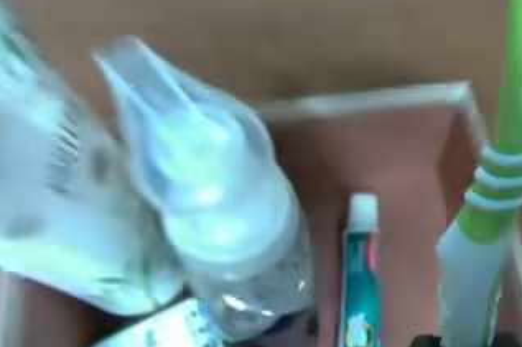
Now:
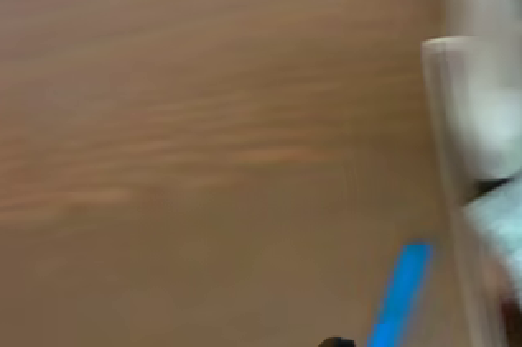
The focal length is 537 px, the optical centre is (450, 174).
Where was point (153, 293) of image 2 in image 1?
out of view
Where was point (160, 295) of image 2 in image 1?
out of view
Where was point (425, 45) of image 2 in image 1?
hidden
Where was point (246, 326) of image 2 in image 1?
out of view
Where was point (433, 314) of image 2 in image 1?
out of view
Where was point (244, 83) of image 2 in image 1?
out of view
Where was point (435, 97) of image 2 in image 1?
hidden
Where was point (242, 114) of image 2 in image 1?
out of view
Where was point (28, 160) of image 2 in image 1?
out of view
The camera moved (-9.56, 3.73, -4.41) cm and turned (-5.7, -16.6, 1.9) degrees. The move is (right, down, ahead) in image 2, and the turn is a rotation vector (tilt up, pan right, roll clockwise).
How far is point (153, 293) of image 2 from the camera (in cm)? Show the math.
In image 1: out of view, so can't triangulate
Estimated depth: about 35.7 cm
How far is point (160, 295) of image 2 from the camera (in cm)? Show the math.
In image 1: out of view, so can't triangulate
Estimated depth: about 35.6 cm
